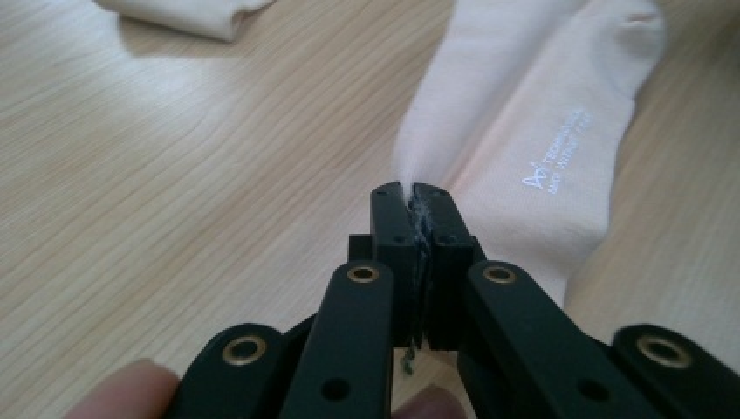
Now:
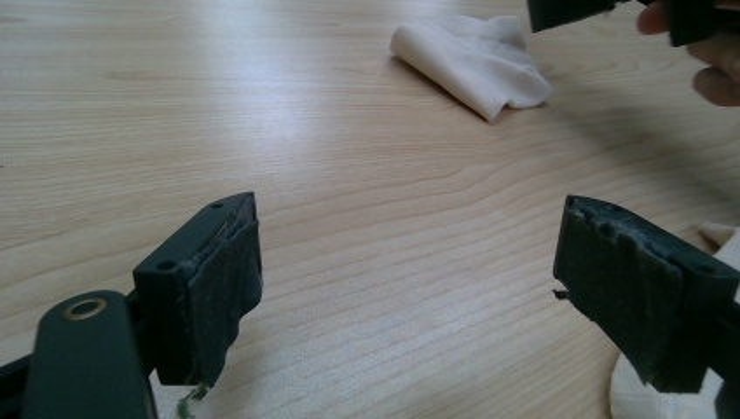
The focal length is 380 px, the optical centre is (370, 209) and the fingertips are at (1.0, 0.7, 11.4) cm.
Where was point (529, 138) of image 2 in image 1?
[279, 37]
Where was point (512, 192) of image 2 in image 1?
[261, 112]
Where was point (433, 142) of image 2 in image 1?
[174, 98]
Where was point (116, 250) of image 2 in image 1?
out of view
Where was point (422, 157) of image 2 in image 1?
[163, 124]
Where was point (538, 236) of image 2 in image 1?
[289, 146]
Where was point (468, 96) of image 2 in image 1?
[195, 26]
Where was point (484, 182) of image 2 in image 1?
[231, 116]
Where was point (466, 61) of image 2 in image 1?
out of view
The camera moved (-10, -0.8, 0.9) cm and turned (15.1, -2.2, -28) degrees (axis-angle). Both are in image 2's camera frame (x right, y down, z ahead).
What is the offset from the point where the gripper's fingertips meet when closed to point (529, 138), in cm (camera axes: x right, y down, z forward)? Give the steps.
In image 1: (279, 37)
Lens distortion: small
Without the rotation = (279, 37) rotated by (-15.1, 2.2, 28) degrees = (361, 128)
Disparity in x = 361 - 529 = -168 px
Pixels from centre = 361 - 370 = -9 px
Depth = (focal length * move right - pixels from centre * move ahead) / disparity = (380 * (-10) - (-9) * 0.9) / (-168) = (-3800 - (-8.1)) / (-168) = -3791.9 / (-168) = 22.6 cm
Right of the camera = (x - centre x) * depth / focal length = (529 - 370) * 22.6 / 380 = 9.5 cm
Down from the camera = (y - centre y) * depth / focal length = (138 - 209) * 22.6 / 380 = -4.2 cm
From the fingertips = (right, down, depth) - fingertips = (9.5, -4.2, 22.6) - (1.0, 0.7, 11.4) = (8.5, -4.9, 11.2) cm
Between the fingers? no
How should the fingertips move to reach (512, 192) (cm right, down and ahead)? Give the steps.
In image 1: (261, 112)
Lens distortion: small
Without the rotation = (261, 112) rotated by (-15.1, 2.2, 28) degrees = (312, 177)
Disparity in x = 312 - 512 = -200 px
Pixels from centre = 312 - 370 = -58 px
Depth = (focal length * move right - pixels from centre * move ahead) / disparity = (380 * (-10) - (-58) * 0.9) / (-200) = (-3800 - (-52.2)) / (-200) = -3747.8 / (-200) = 18.7 cm
Right of the camera = (x - centre x) * depth / focal length = (512 - 370) * 18.7 / 380 = 7.0 cm
Down from the camera = (y - centre y) * depth / focal length = (192 - 209) * 18.7 / 380 = -0.8 cm
From the fingertips = (right, down, depth) - fingertips = (7.0, -0.8, 18.7) - (1.0, 0.7, 11.4) = (6.0, -1.5, 7.3) cm
Between the fingers? no
